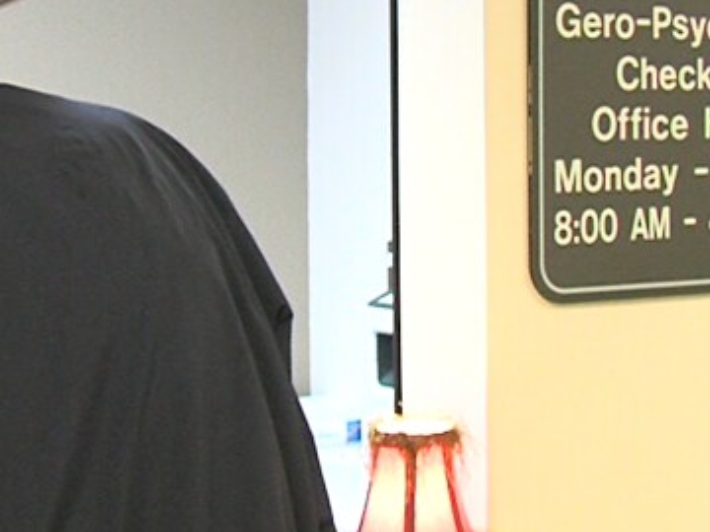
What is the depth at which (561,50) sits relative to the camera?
2.15m

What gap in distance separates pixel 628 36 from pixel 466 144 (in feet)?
0.79

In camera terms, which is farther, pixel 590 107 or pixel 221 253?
pixel 590 107

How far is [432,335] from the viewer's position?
222cm

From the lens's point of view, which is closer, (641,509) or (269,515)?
(269,515)

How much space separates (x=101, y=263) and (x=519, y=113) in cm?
89

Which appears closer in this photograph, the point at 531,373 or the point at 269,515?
the point at 269,515

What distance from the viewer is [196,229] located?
1.44m

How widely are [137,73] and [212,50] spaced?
7.8 inches

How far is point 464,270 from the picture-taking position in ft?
7.10

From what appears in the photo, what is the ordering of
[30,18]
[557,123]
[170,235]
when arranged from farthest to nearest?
[30,18]
[557,123]
[170,235]

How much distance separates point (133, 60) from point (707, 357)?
84.8 inches

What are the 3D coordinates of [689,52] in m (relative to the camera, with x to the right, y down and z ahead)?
(0.41, -0.26, 2.24)

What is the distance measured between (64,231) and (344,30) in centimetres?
295

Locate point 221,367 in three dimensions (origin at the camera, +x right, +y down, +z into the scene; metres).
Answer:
(-0.10, 0.08, 1.39)

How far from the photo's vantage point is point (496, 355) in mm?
2133

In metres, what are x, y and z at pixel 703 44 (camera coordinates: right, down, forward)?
(0.43, -0.27, 2.25)

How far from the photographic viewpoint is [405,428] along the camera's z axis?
2091 millimetres

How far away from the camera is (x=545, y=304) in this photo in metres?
2.16

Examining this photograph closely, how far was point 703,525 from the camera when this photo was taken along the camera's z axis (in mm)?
2297

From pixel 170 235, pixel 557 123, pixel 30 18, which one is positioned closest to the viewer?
pixel 170 235

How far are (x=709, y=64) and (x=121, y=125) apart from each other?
103cm

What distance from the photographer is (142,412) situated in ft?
4.39
